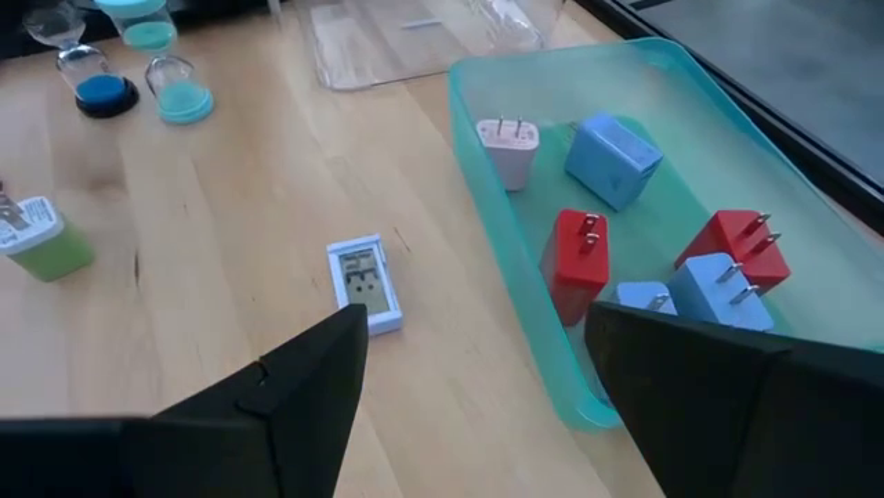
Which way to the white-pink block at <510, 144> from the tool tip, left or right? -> Right
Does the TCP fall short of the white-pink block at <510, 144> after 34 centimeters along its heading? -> No
